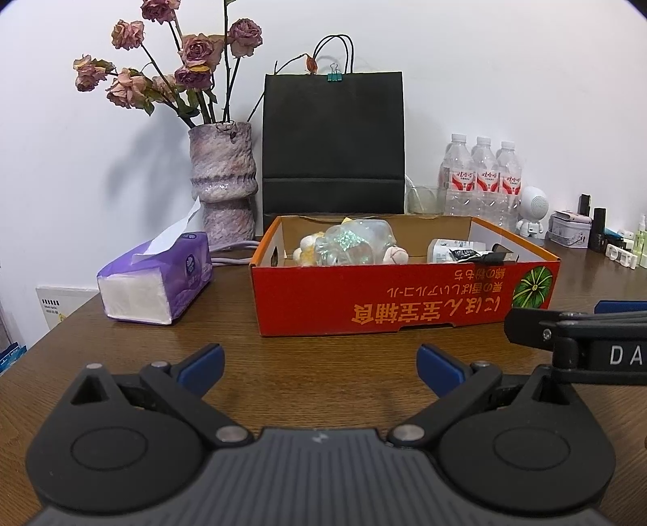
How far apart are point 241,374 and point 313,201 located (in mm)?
366

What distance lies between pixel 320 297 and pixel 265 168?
1.093ft

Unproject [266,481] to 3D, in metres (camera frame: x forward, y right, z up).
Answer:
(0.044, -0.010, -0.038)

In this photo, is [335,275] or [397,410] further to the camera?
[335,275]

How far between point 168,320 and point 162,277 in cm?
4.8

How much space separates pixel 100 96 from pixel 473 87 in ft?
3.067

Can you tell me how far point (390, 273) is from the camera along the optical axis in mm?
250

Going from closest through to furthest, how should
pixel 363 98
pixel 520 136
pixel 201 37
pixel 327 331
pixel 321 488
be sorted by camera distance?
pixel 321 488
pixel 327 331
pixel 201 37
pixel 363 98
pixel 520 136

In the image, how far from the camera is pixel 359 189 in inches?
20.15

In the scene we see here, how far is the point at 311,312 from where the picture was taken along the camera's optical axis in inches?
10.41

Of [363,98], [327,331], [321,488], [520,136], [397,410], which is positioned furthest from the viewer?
[520,136]

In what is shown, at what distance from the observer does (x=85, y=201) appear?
651mm

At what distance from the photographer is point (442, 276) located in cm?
25.3

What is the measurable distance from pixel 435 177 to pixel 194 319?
55.3 cm

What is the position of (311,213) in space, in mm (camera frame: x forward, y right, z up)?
(530, -16, 105)

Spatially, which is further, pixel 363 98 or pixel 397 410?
pixel 363 98

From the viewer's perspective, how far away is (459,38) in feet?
1.557

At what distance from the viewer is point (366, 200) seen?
20.36 inches

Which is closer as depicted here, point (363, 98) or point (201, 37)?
point (201, 37)

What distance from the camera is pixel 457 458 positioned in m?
0.048

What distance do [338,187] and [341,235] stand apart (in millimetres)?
290

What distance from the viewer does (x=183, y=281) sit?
0.316 meters

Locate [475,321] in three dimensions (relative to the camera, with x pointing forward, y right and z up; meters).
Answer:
(0.276, 0.156, -0.050)
